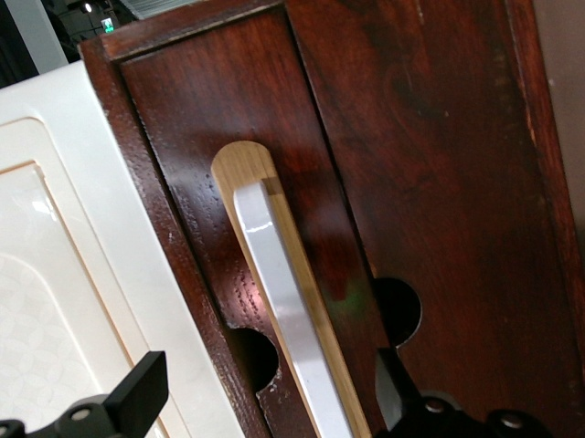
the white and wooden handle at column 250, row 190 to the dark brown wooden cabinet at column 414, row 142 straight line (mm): 86
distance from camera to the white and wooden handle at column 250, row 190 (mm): 154
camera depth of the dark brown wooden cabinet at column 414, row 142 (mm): 176
